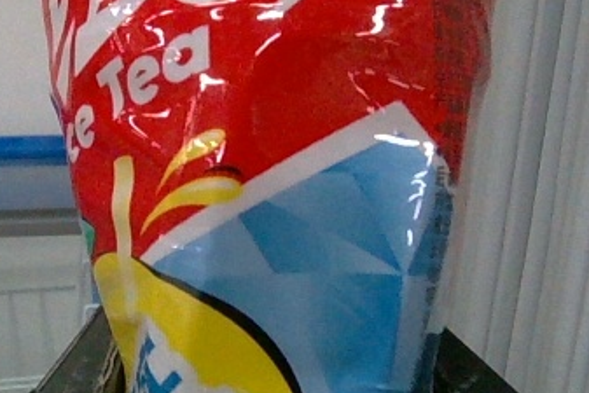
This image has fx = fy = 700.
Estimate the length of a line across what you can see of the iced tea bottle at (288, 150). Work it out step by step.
Physical size ≈ 4.2 cm
Opposite edges: (67, 150), (464, 150)
Size in the image = 464 - 67 = 397 px
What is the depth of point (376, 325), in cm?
6.6
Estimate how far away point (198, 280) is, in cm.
6.6
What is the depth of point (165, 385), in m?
0.07
